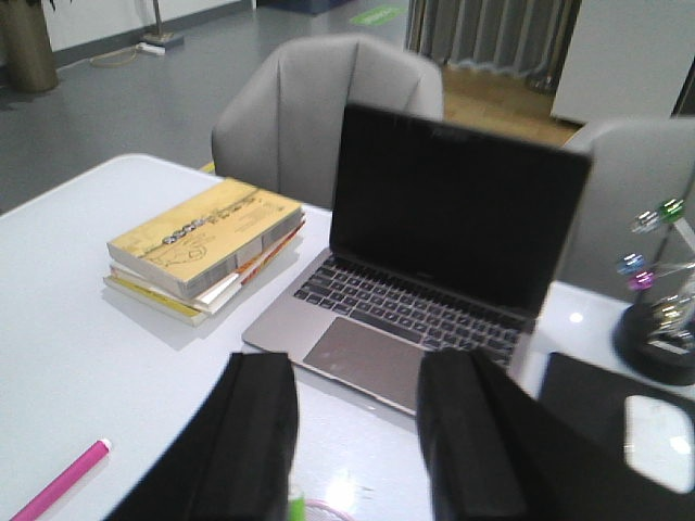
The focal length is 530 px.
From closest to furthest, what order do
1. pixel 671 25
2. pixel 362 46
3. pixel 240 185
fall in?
pixel 240 185 < pixel 362 46 < pixel 671 25

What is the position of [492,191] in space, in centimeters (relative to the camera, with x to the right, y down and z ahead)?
(17.4, -6.6, 62.9)

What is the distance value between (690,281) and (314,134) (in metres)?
0.749

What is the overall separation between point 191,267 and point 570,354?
45.4cm

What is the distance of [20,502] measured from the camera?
1.541 ft

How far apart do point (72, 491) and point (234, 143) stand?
2.430ft

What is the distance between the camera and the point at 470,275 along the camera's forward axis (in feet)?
2.240

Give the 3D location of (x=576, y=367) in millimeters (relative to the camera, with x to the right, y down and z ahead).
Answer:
(263, 135, 610)

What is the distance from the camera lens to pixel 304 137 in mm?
1116

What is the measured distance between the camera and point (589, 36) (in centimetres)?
273.9

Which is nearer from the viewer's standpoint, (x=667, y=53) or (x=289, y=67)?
(x=289, y=67)

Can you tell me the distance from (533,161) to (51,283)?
24.25 inches

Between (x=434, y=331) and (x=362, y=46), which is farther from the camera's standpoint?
(x=362, y=46)

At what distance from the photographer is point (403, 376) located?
58.1cm

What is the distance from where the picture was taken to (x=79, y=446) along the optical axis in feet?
1.687

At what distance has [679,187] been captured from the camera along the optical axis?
80.2 cm

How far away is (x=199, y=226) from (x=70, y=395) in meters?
0.248

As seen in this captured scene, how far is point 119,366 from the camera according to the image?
0.594m

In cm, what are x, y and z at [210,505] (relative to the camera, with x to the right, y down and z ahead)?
(-1.7, 3.3, 7.0)

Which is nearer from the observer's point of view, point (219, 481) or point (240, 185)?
point (219, 481)

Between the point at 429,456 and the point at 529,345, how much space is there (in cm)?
57.5

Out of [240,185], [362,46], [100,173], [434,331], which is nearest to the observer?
[434,331]

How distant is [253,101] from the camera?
107.7 cm
